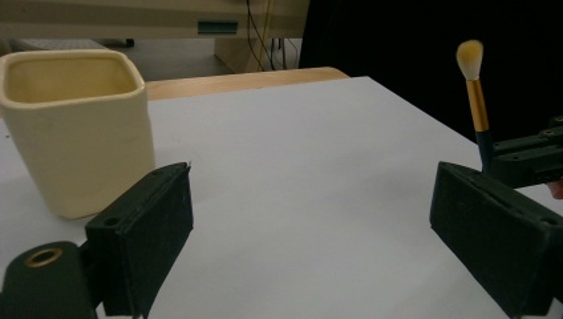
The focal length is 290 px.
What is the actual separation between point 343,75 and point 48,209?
0.59m

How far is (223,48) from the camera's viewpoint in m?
1.93

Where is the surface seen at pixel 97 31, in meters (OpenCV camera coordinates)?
(-0.750, -0.523, 1.163)

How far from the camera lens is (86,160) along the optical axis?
20.3 centimetres

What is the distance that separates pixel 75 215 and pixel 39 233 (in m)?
0.03

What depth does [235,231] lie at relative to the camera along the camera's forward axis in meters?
0.26

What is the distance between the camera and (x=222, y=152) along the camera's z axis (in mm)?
338

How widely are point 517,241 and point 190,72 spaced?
187.8 cm

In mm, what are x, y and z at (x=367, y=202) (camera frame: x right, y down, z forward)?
(94, 47, 319)

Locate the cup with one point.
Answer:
(92, 145)

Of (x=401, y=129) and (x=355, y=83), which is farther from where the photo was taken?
(x=355, y=83)

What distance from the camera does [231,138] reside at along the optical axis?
1.185ft

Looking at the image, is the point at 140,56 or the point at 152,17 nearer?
the point at 152,17

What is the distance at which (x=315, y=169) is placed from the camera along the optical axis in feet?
1.14

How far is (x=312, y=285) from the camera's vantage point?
0.23 m

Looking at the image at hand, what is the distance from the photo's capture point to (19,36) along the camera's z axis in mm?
1046

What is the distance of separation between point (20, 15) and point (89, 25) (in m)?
0.20

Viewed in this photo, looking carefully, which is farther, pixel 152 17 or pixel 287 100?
pixel 152 17
